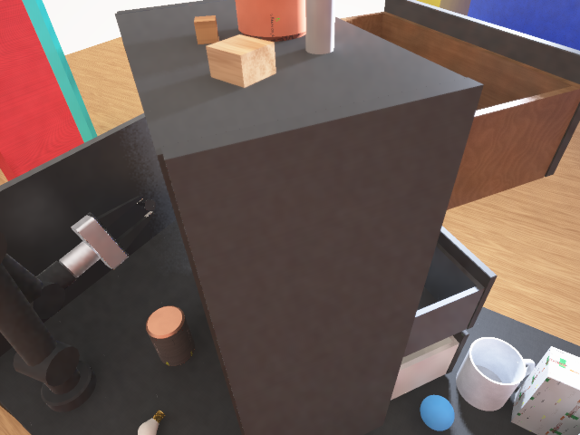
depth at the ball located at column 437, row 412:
650 millimeters
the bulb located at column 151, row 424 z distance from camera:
677 millimeters
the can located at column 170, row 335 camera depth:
721 millimeters
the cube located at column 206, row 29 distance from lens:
378 millimeters
